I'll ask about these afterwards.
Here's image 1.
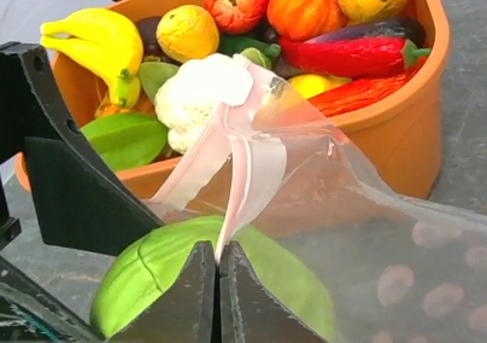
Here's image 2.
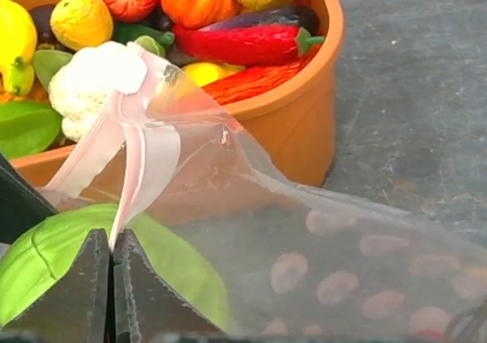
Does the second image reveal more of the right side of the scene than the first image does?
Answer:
yes
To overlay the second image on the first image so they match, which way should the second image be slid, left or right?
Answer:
right
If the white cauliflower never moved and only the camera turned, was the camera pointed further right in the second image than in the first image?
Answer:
yes
